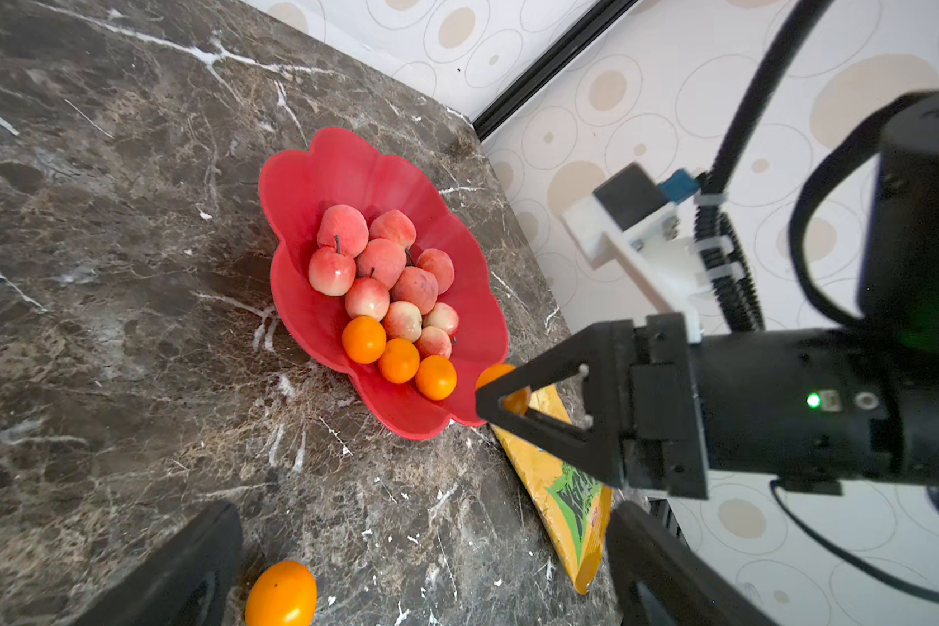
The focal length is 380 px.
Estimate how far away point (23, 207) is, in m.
0.189
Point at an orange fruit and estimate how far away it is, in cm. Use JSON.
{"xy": [280, 606], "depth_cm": 17.5}
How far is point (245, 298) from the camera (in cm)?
25.3
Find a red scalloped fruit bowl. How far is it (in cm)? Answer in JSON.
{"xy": [340, 172], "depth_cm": 32.4}
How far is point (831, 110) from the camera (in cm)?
49.3
